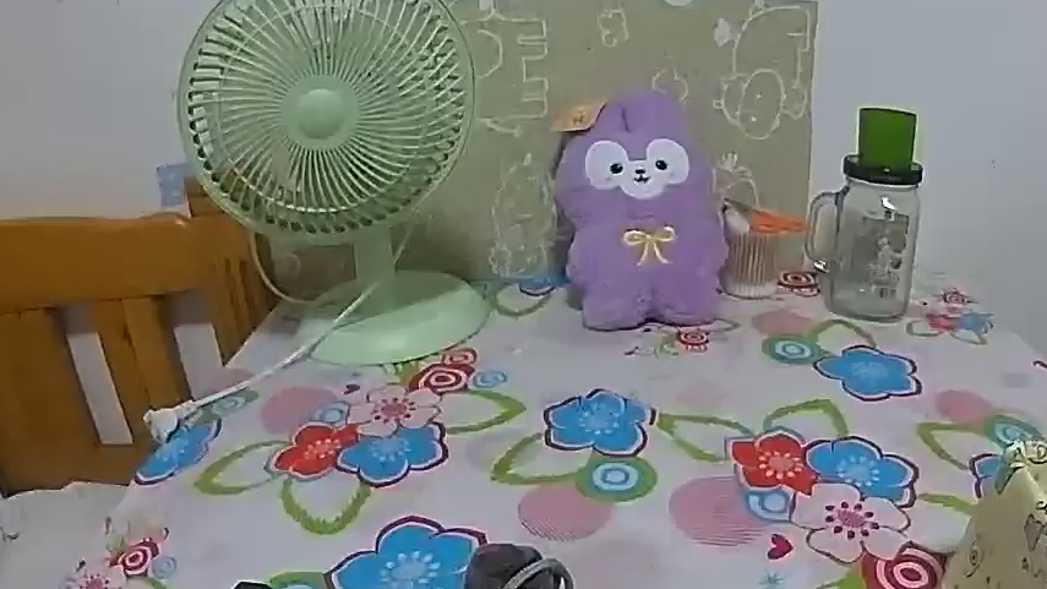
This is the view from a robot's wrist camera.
(1) Tell me how wide the purple plush toy @ (632, 179) is.
Solution: ~131 millimeters.
(2) What's nearer the camera in this picture, the purple plush toy @ (632, 179) or the green fan @ (326, 85)?
Solution: The green fan.
